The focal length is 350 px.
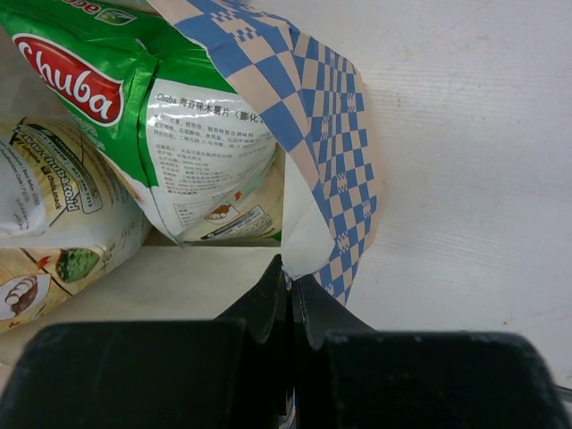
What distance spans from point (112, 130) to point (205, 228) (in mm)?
78

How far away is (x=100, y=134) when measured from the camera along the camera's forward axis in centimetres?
18.4

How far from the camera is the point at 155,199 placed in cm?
19.8

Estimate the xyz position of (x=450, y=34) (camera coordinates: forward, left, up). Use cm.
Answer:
(30.2, -13.6, 16.1)

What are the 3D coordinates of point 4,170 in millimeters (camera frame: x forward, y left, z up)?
(181, 150, 26)

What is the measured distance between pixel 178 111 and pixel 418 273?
0.934 ft

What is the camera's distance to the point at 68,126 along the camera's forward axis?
220 mm

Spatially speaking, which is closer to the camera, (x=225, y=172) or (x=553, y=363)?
(x=225, y=172)

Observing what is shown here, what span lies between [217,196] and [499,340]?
17.7 cm

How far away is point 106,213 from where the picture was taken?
0.226 meters

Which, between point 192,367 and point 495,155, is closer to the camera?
point 192,367

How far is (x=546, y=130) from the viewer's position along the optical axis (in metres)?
0.298

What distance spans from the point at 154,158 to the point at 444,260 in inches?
11.31

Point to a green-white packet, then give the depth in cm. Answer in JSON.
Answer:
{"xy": [134, 71], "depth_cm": 16.6}

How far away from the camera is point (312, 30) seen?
0.331m

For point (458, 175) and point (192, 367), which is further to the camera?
point (458, 175)

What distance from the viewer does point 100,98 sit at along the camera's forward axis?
6.85 inches

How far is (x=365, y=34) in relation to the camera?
0.320 metres
